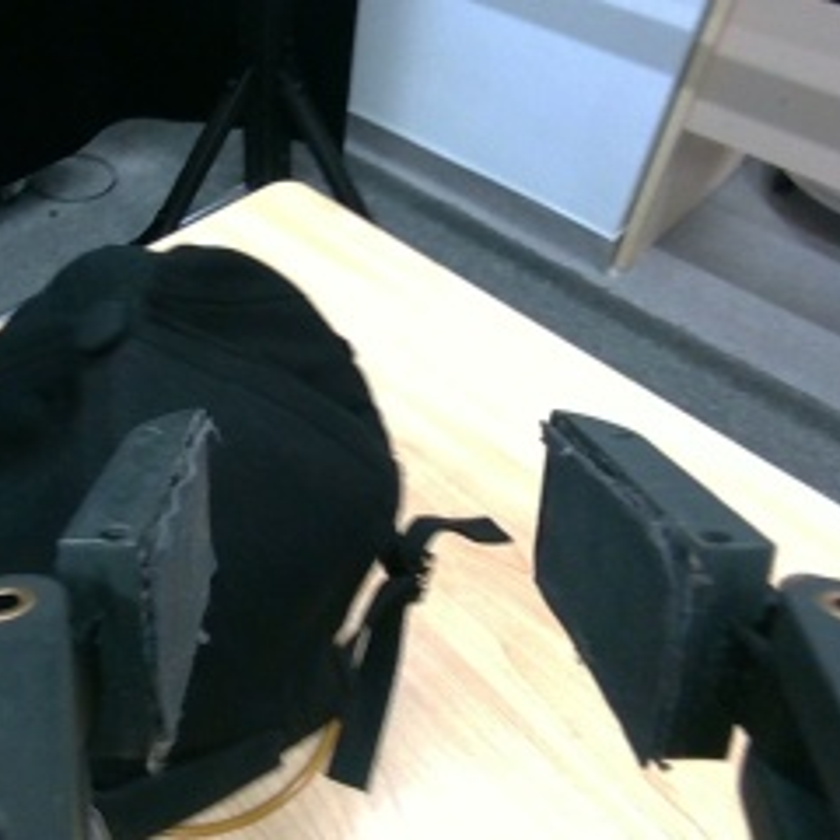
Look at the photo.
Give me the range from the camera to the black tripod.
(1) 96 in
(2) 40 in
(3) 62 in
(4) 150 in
3
